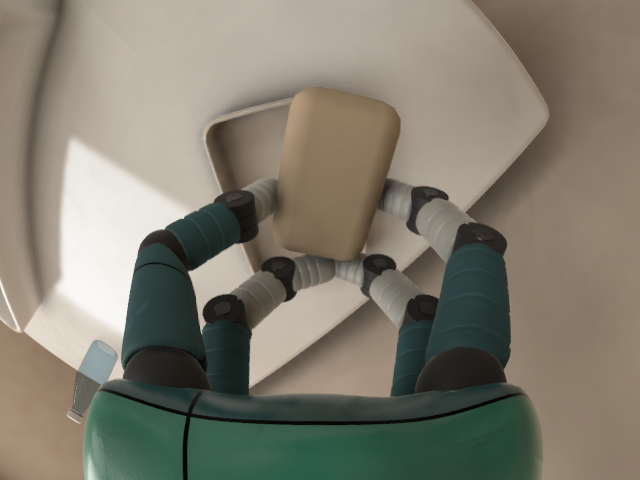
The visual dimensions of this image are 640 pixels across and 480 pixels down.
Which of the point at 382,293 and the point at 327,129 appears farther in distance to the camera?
the point at 382,293

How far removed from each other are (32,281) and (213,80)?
0.392 metres

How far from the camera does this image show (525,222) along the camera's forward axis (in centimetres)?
19.9

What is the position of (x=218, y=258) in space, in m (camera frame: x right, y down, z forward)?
(-0.087, 0.016, 0.222)

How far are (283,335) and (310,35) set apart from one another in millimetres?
273

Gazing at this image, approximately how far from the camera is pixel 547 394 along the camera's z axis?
11.5 centimetres

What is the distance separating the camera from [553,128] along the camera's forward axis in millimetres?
200

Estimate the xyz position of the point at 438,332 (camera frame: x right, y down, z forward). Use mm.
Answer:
(26, 20, 53)

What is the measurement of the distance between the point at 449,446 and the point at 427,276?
0.275 meters

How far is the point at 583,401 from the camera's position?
9.0 cm

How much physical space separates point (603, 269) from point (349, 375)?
0.920 feet

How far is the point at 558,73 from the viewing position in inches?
8.14

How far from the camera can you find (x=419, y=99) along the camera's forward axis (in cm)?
15.2

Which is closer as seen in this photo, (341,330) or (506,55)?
(506,55)

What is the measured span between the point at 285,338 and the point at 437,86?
0.274m

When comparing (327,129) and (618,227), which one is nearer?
(327,129)

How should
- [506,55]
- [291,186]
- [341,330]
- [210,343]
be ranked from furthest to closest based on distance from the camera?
[341,330] → [506,55] → [291,186] → [210,343]

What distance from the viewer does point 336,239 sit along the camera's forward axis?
11.8 cm

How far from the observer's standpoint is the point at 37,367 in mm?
1203

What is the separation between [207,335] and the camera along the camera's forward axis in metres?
0.090

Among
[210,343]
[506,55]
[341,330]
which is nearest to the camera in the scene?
[210,343]

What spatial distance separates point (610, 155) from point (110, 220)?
450 millimetres

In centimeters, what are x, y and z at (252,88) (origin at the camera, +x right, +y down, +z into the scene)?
(-4.2, -9.4, 14.8)
